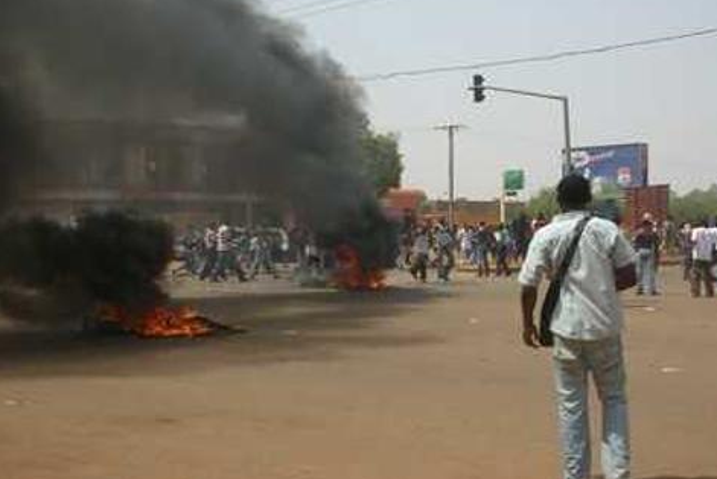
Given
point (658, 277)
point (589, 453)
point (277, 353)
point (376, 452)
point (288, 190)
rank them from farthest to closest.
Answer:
point (658, 277), point (288, 190), point (277, 353), point (376, 452), point (589, 453)

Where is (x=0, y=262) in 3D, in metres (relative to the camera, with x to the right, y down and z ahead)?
(-4.44, 0.28, 13.36)

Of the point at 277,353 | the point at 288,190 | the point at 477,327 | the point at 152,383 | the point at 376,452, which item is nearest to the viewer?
the point at 376,452

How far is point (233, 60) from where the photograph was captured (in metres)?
19.9

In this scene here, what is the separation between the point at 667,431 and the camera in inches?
279

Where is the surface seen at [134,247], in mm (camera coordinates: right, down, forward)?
(-2939, 99, 14148)

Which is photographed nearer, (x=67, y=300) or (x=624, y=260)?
(x=624, y=260)

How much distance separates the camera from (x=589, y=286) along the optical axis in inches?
212

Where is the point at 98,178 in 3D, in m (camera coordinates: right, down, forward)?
(-4.50, -1.05, 18.55)

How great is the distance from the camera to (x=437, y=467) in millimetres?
6042

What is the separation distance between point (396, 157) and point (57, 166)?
1741 inches

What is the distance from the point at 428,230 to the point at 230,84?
11258 millimetres

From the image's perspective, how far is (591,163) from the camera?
45767mm

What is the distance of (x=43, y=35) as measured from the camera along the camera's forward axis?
616 inches

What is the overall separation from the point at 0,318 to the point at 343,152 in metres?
9.44

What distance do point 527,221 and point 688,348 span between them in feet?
61.9

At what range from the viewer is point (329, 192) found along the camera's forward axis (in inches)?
893

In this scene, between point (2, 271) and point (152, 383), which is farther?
point (2, 271)

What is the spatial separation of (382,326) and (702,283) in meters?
10.1

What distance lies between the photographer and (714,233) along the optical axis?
1923 cm

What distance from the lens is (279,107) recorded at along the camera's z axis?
21508 mm

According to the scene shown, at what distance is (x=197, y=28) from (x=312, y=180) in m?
4.87

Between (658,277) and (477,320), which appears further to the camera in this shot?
(658,277)
